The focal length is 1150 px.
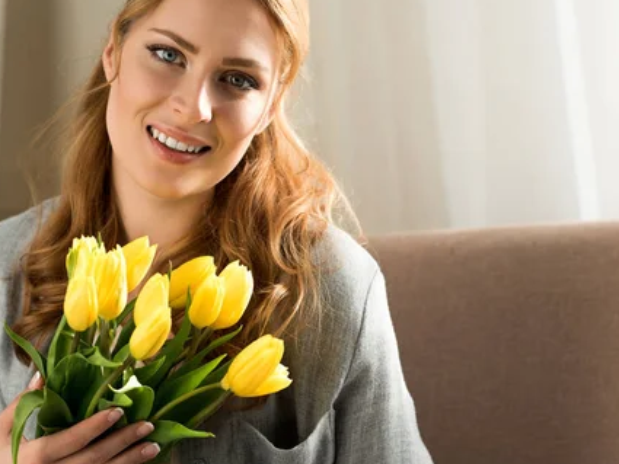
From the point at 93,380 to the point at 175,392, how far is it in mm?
76

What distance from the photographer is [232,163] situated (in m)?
1.38

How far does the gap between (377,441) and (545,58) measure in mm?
824

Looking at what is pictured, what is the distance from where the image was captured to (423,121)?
202 centimetres

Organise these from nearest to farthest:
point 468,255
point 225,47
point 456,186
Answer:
point 225,47
point 468,255
point 456,186

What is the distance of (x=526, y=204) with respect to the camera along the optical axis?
1966 millimetres

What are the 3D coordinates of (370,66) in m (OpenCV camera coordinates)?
(0.11, -0.30, 2.05)

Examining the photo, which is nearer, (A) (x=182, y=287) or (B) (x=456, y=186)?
(A) (x=182, y=287)

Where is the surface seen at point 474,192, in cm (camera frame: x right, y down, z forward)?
(29, -7, 200)

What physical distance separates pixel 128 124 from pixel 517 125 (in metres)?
0.83

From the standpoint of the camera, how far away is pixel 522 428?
165cm

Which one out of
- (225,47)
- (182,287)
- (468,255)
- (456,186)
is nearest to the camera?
(182,287)

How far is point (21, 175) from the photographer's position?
2.38 m

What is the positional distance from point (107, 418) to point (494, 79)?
1154 millimetres

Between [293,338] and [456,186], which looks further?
[456,186]

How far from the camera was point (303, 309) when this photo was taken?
1.42 m

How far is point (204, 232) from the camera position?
1452 millimetres

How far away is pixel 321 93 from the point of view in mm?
2077

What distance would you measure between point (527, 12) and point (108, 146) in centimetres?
80

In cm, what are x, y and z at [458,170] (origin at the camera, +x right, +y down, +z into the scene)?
(26, -11, 200)

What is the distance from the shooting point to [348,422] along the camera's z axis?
4.66 feet

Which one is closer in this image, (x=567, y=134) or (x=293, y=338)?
(x=293, y=338)

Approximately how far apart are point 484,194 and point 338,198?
498mm
